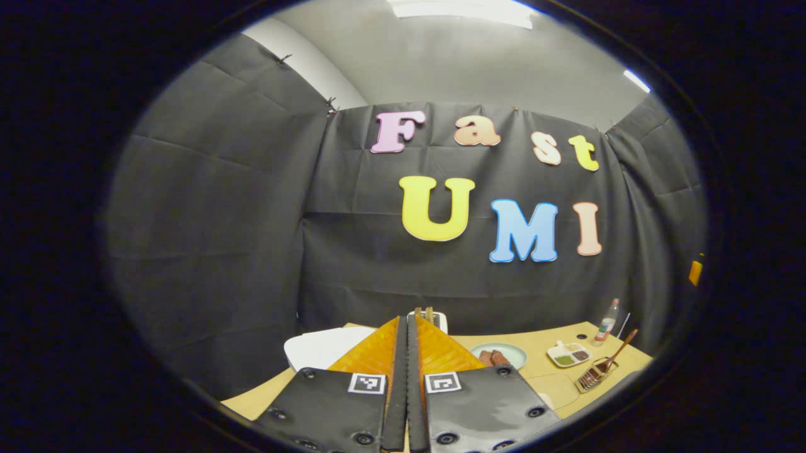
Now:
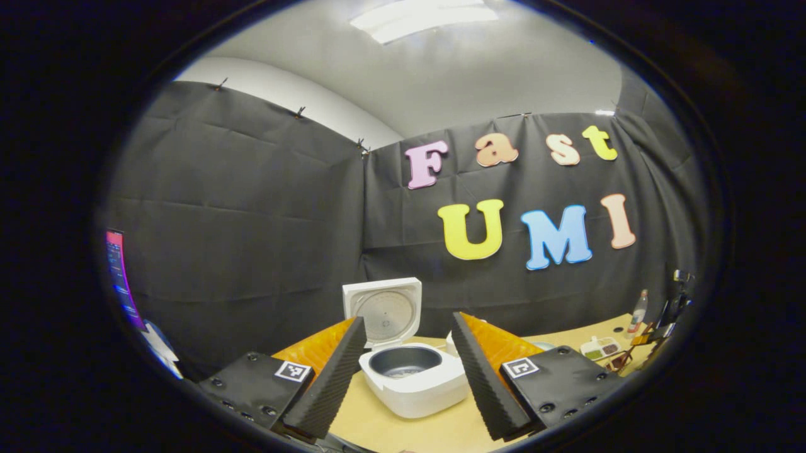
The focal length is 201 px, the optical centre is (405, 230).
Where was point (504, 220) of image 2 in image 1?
[472, 203]
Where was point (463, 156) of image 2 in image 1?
[439, 131]
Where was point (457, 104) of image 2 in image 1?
[441, 90]
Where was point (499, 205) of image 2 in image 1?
[470, 186]
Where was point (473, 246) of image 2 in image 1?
[433, 225]
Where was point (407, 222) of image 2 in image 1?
[360, 188]
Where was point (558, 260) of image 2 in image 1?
[523, 256]
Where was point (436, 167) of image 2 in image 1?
[407, 135]
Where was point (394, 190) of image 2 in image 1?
[354, 152]
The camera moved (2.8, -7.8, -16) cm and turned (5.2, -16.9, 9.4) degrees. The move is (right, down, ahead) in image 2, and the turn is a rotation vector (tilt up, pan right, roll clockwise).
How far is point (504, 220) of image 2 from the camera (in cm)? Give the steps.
Match in image 1: (472, 203)
Lens distortion: too large to triangulate
Estimated depth ≈ 91.1 cm
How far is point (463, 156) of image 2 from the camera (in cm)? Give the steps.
Match in image 1: (439, 131)
Lens distortion: too large to triangulate
Estimated depth ≈ 108.7 cm
